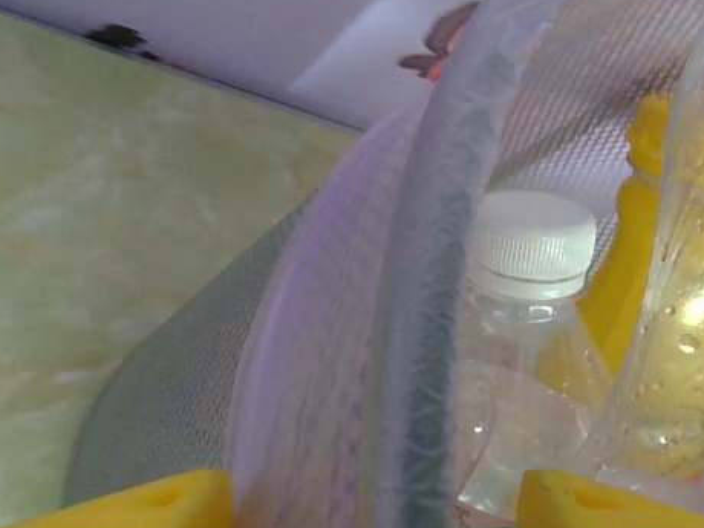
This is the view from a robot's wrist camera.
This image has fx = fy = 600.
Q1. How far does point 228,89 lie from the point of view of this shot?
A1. approx. 15.6 inches

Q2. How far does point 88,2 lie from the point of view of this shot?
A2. approx. 13.3 inches

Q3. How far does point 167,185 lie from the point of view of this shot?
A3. approx. 13.7 inches

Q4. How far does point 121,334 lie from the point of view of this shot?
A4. approx. 12.3 inches

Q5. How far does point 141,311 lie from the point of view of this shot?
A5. approx. 12.6 inches

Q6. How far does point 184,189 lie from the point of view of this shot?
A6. approx. 14.0 inches

